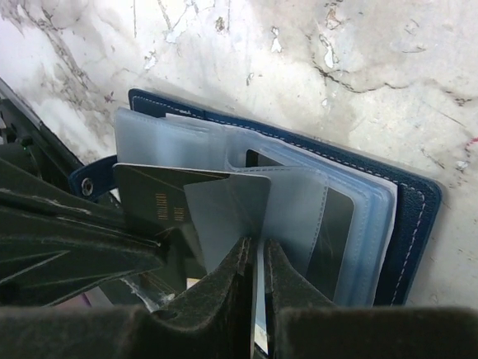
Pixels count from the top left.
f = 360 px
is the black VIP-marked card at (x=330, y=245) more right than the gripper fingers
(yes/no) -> Yes
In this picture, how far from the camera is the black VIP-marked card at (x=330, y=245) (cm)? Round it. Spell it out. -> Thirteen centimetres
